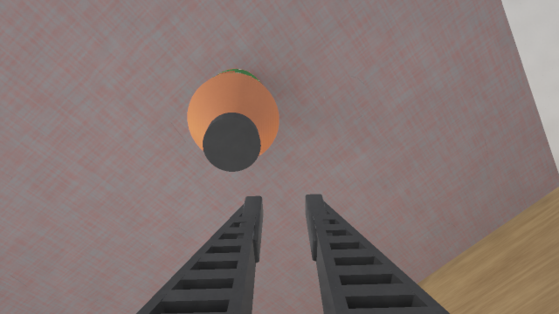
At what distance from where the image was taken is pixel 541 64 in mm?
1373

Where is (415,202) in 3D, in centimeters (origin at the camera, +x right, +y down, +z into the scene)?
(22.1, 7.5, 40.1)

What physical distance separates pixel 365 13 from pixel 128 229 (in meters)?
0.414

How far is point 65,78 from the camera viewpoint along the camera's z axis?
26.7 cm

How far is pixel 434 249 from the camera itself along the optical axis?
0.447 m

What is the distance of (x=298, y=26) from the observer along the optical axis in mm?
282

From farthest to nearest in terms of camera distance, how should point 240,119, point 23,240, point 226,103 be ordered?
point 23,240 > point 226,103 > point 240,119

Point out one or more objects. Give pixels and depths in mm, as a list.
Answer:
- bottle (233, 130): 126 mm

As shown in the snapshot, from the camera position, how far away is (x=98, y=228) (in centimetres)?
33.6

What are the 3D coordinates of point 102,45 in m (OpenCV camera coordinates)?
(-0.187, -0.118, 0.261)

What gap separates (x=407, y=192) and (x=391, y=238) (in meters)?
0.090

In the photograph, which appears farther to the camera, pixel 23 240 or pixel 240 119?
pixel 23 240

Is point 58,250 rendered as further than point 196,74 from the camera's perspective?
Yes

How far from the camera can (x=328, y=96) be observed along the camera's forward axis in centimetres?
31.7

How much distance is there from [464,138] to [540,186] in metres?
0.202

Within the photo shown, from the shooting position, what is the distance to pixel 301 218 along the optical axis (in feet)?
1.245

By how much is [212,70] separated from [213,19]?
0.052 meters

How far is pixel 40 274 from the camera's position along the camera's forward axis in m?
0.348
